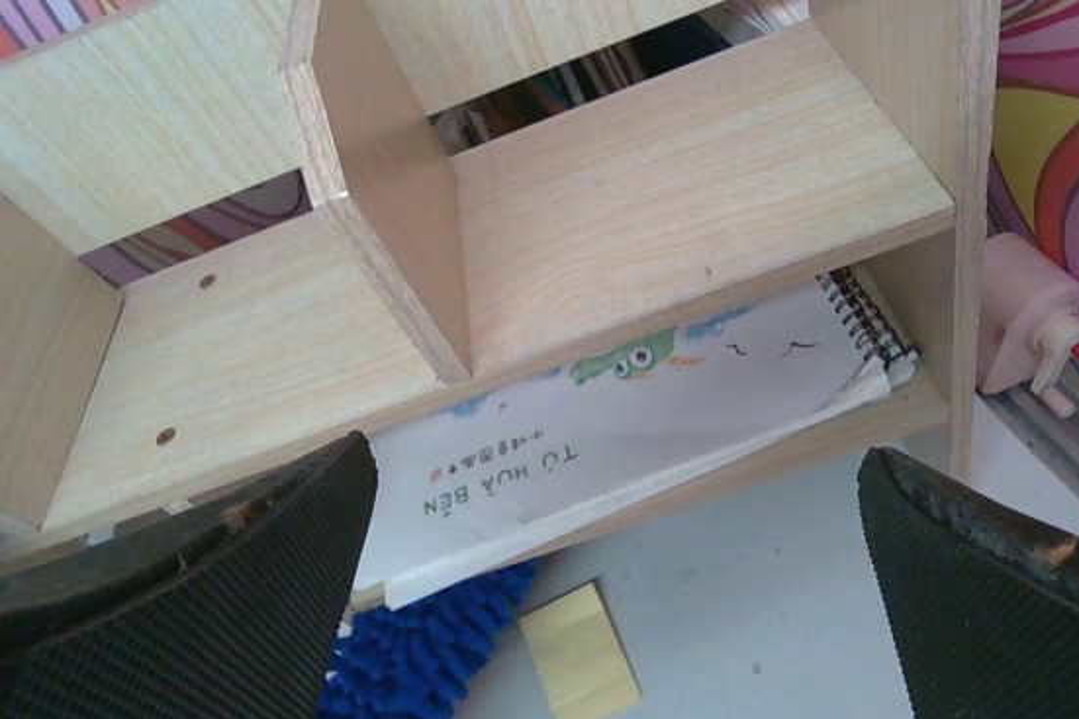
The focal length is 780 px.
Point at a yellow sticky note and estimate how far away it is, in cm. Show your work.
Position in the image: (576, 653)
Edges: (553, 602), (602, 718)
Apparent size = sqrt((602 - 553)**2 + (718 - 602)**2) = 126 px
Physical size ~ 7.6 cm
Depth = focal length * physical size / apparent size = 780 * 7.6 / 126 = 47.0 cm
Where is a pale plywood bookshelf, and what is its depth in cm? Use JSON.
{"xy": [772, 163], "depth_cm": 30.2}
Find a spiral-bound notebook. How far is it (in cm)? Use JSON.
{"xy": [512, 469], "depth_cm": 39.3}
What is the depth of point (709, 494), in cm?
37.0
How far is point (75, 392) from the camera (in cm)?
33.9
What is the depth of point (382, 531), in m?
0.40
